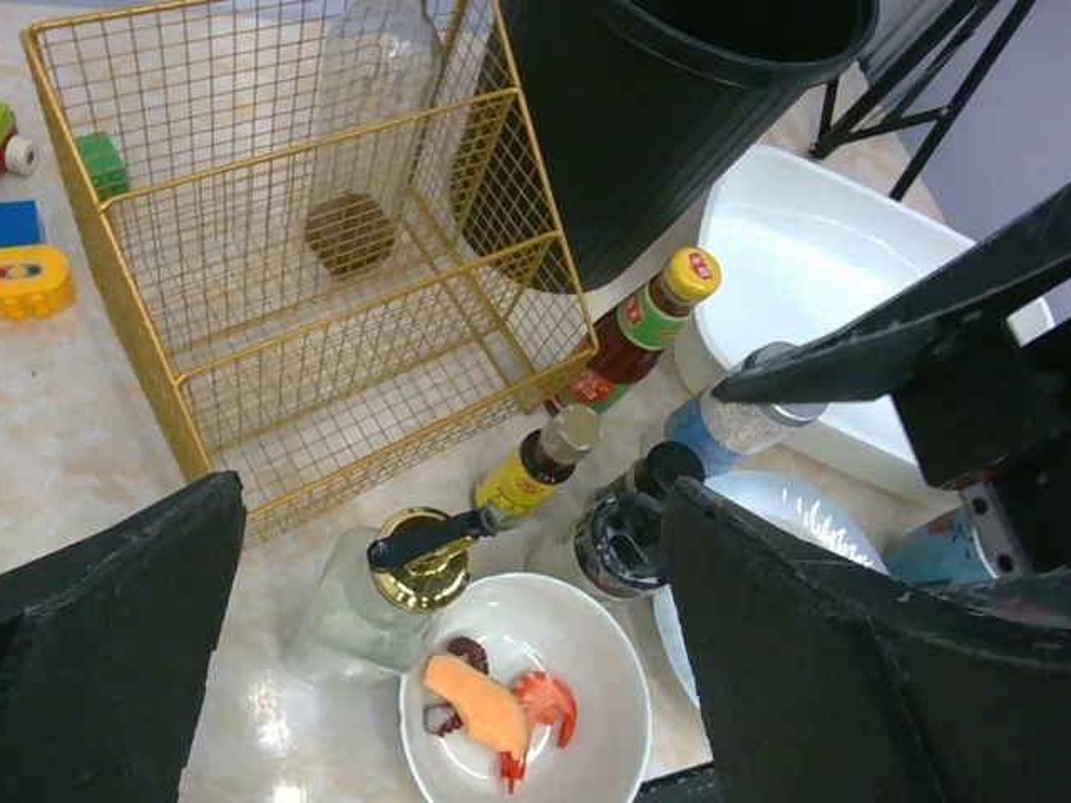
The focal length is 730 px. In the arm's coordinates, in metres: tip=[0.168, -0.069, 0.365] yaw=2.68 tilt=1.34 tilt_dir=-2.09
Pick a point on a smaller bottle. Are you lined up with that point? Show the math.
Smaller bottle: pixel (671, 460)
Spot straight below the gripper: (348, 623)
Gap right in the image ≈ 0.217 m
Gap up in the image ≈ 0.128 m
Image right, in the arm's axes = (cos(yaw), sin(yaw)) = (cos(2.68), sin(2.68)) = (-0.895, 0.445)
Image up, in the arm's axes = (-sin(yaw), cos(yaw)) = (-0.445, -0.895)
Move = gap right × image right + gap up × image up = 0.217 × (-0.895, 0.445) + 0.128 × (-0.445, -0.895) = (-0.251, -0.018) m
Target = tip + move = (0.168, -0.069) + (-0.251, -0.018) = (-0.083, -0.087) m
Distance to move = √((-0.251)² + (-0.018)²) = 0.252 m
Lined up (within 0.02 m)? 0.252 ≥ 0.02, so no
